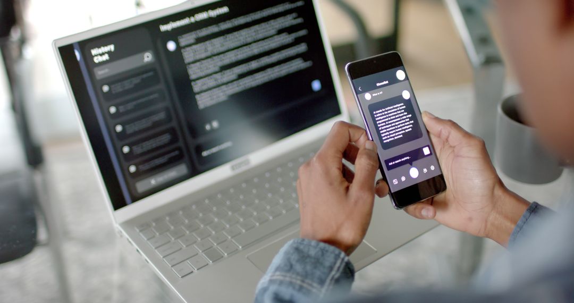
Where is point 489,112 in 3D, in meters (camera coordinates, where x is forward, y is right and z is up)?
(1.02, 0.41, 0.08)

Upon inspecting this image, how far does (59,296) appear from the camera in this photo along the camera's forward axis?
4.23ft

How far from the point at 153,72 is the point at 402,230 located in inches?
19.4

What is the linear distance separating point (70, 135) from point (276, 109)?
5.08 feet

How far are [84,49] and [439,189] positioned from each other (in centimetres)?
60

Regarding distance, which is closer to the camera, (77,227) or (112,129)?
(112,129)

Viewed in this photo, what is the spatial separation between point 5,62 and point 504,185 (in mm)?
1208

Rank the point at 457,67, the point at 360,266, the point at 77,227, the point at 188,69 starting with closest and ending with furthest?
the point at 360,266 → the point at 188,69 → the point at 77,227 → the point at 457,67

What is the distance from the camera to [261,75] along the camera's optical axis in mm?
945

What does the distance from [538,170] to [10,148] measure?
171cm

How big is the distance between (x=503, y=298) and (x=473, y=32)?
81cm

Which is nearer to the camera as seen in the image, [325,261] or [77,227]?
[325,261]

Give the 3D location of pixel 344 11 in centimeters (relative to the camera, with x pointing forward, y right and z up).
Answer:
(213, 24, 59)

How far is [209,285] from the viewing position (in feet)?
2.37

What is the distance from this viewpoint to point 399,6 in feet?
8.61

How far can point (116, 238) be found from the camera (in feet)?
5.49

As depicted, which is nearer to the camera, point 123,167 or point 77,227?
point 123,167

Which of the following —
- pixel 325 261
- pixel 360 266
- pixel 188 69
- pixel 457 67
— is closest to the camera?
pixel 325 261

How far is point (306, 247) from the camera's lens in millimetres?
608

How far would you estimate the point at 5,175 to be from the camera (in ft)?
3.91

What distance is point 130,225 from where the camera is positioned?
0.84 m

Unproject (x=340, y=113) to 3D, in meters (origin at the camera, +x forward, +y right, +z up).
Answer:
(1.03, 0.11, 0.08)

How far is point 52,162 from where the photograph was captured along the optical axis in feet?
6.75
